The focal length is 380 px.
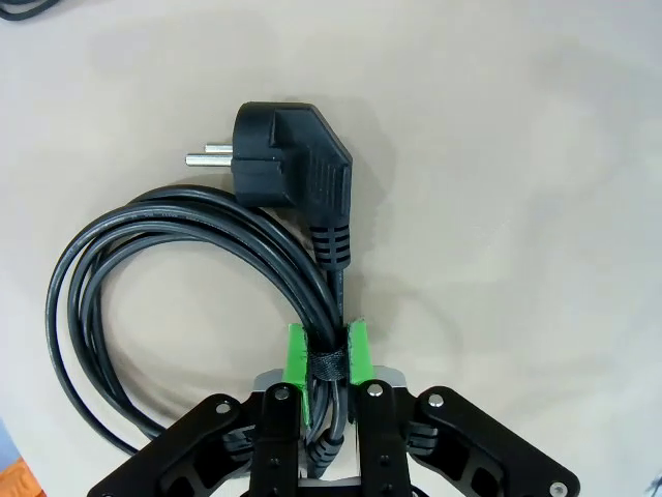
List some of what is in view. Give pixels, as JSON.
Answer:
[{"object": "black strap tie", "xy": [328, 363]}, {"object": "power cord", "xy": [186, 213]}]

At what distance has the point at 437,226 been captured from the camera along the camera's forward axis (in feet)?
0.482

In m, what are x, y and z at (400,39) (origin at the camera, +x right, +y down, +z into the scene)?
(0.027, -0.082, 0.125)

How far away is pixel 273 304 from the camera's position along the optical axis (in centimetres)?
16.0

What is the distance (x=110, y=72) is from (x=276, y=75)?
0.254 ft

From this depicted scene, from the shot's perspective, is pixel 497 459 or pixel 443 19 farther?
pixel 443 19

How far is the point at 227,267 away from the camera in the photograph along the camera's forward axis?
156mm

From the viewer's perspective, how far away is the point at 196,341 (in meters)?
0.168

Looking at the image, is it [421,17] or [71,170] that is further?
[71,170]

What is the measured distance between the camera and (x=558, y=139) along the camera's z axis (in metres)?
0.133

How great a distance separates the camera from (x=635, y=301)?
153 mm

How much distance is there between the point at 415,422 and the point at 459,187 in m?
0.091

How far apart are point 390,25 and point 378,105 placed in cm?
3.3

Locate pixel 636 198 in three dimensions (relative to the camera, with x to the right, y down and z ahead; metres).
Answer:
(0.149, -0.028, 0.137)

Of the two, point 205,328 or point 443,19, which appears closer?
point 443,19

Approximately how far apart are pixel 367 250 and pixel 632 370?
18.3 cm

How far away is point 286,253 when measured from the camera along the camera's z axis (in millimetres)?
136

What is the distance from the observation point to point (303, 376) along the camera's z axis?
115mm
